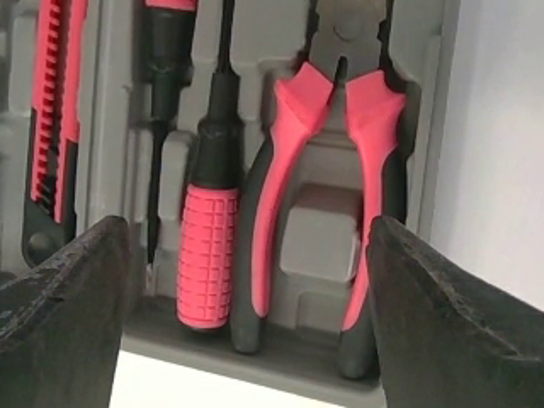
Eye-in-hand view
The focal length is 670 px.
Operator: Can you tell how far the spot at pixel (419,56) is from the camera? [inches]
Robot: About 8.4 inches
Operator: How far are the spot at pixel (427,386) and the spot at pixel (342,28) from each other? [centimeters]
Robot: About 14.6 centimeters
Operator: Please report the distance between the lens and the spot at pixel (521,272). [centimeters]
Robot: About 23.7 centimeters
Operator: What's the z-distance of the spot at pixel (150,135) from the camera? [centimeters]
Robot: About 25.1 centimeters
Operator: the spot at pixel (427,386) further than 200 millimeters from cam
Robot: No
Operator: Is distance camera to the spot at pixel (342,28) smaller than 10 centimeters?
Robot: No
